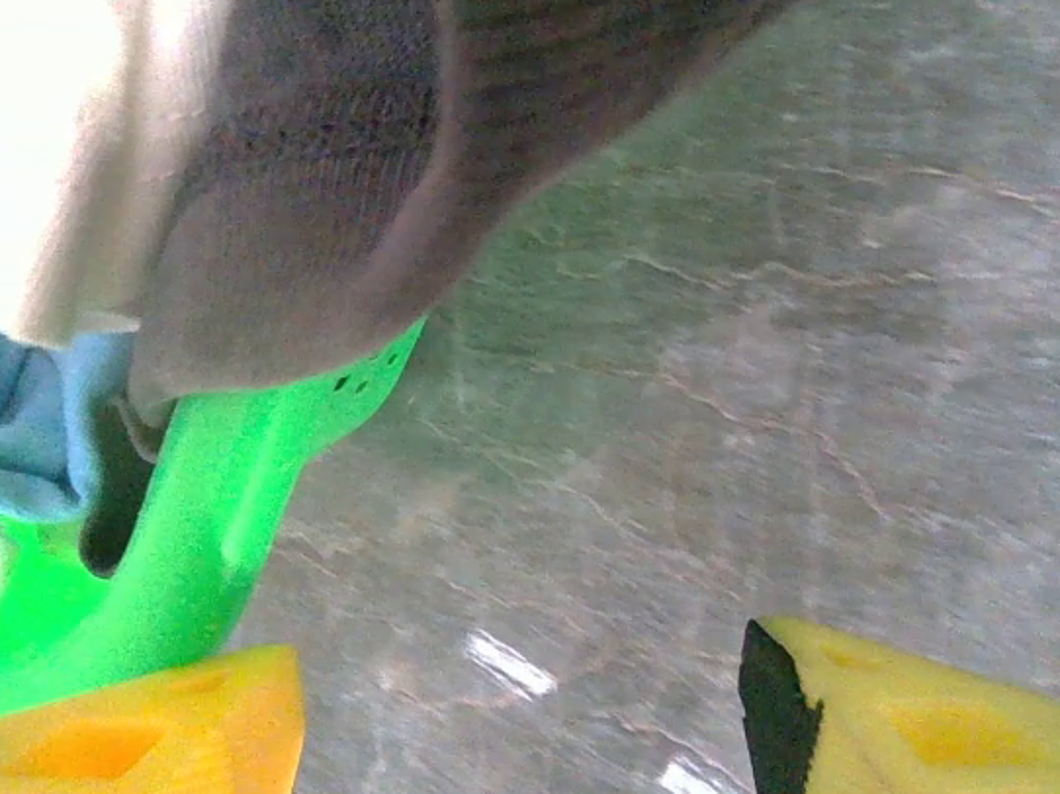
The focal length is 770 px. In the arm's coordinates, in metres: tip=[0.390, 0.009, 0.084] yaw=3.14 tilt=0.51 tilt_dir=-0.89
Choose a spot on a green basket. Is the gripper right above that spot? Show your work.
Green basket: at (227, 513)
Spot straight below the gripper: (638, 519)
Error right in the image ≈ -0.024 m
Error up in the image ≈ 0.022 m
Image right, in the arm's axes = (cos(yaw), sin(yaw)) = (cos(3.14), sin(3.14)) = (-1.000, 0.002)
Image up, in the arm's axes = (-sin(yaw), cos(yaw)) = (-0.002, -1.000)
Move = error right × image right + error up × image up = -0.024 × (-1.000, 0.002) + 0.022 × (-0.002, -1.000) = (0.024, -0.022) m
New position = tip + move = (0.390, 0.009) + (0.024, -0.022) = (0.414, -0.013) m
Distance to move = √(0.024² + (-0.022)²) = 0.033 m
Lined up (within 0.02 m)? 0.033 ≥ 0.02, so no
